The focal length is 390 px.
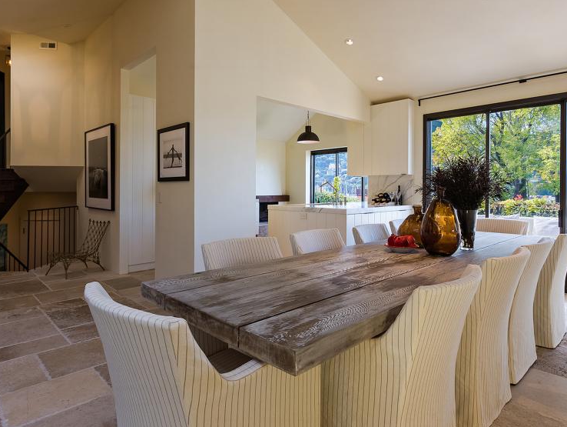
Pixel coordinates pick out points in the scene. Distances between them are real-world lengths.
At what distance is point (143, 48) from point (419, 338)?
4.41 metres

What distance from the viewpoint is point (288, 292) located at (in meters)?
1.54

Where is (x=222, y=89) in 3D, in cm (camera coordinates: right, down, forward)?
(-61, -123, 383)

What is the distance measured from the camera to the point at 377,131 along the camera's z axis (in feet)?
19.6

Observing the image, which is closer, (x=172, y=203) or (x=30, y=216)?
(x=172, y=203)

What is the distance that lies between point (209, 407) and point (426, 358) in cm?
72

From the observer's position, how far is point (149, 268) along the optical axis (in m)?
5.41

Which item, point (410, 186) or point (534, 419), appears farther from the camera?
point (410, 186)

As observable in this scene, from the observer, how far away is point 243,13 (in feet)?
13.2

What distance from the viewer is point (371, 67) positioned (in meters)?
5.17

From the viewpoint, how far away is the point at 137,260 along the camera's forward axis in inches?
207

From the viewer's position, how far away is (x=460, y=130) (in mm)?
5407

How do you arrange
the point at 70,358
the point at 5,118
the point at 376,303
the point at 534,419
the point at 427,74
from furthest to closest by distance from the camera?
the point at 5,118 > the point at 427,74 > the point at 70,358 > the point at 534,419 > the point at 376,303

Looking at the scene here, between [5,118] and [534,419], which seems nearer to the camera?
[534,419]

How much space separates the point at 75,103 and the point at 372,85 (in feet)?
15.0

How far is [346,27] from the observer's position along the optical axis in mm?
4503

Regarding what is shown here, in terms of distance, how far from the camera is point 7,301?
3.83 meters

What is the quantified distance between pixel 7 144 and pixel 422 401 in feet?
27.0

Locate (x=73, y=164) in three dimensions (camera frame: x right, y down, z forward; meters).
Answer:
(-3.32, -0.78, 6.08)

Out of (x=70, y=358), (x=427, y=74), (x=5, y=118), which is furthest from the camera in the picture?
(x=5, y=118)

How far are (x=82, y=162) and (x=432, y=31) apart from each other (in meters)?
5.28

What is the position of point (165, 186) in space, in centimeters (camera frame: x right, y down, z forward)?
(-126, -29, 412)

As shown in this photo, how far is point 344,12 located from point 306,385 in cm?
409
